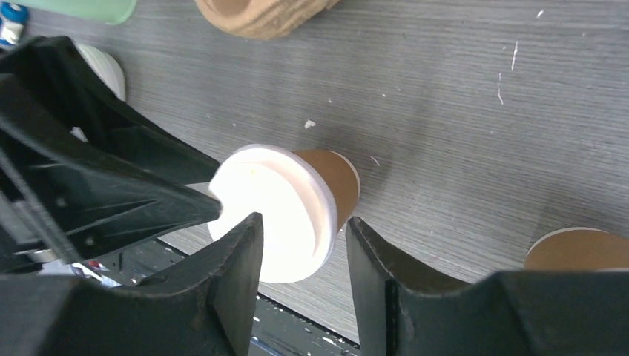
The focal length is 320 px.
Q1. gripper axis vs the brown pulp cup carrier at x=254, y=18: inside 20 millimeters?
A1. No

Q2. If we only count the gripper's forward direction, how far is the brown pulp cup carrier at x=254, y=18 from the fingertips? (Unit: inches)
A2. Projected onto the approach axis, the distance from the fingertips to the brown pulp cup carrier at x=254, y=18 comes to 4.5 inches.

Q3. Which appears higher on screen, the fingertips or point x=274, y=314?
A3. The fingertips are higher in the 2D image.

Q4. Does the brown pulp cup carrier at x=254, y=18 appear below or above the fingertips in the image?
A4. The brown pulp cup carrier at x=254, y=18 appears above the fingertips in the image.

